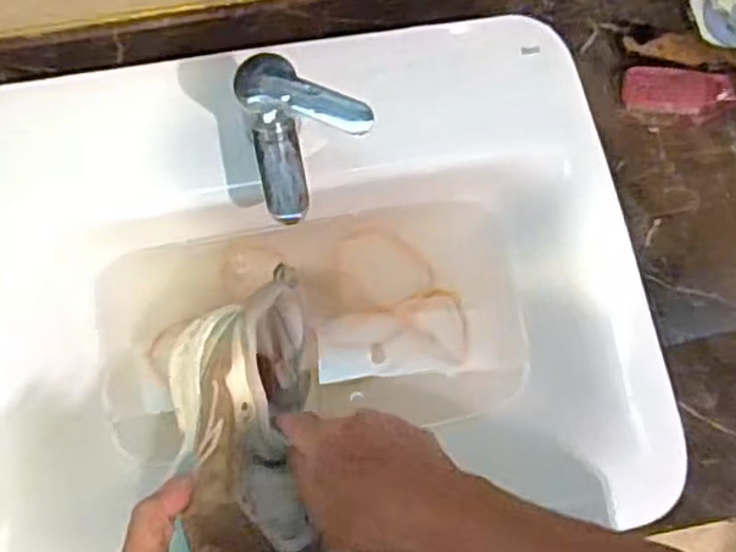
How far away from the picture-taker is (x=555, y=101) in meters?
0.700

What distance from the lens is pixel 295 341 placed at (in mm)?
624

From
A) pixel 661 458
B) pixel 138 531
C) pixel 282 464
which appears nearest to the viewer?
pixel 138 531

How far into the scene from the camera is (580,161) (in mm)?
685

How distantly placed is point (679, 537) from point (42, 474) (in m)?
1.146

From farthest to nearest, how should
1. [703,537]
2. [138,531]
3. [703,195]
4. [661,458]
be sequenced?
[703,537], [703,195], [661,458], [138,531]

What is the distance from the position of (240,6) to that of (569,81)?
0.313 m

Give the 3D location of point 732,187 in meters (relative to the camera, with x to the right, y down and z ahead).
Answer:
(0.368, -0.090, 0.796)

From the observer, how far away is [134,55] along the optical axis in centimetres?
77.1

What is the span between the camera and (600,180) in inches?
26.87

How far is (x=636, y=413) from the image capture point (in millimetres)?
644

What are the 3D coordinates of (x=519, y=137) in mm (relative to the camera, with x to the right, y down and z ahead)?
(136, -124, 703)

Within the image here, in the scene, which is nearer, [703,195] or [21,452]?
[21,452]

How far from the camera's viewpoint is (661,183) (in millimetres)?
799

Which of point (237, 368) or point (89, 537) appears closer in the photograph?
point (237, 368)

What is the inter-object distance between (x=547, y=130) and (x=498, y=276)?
137 mm

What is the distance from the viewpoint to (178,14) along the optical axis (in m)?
0.729

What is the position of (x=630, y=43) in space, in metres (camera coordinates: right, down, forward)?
(0.272, -0.241, 0.808)

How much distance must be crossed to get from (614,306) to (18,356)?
1.626 feet

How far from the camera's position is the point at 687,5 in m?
0.832

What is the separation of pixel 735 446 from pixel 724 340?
97 millimetres

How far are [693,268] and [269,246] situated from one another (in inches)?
16.17

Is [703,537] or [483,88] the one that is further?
[703,537]
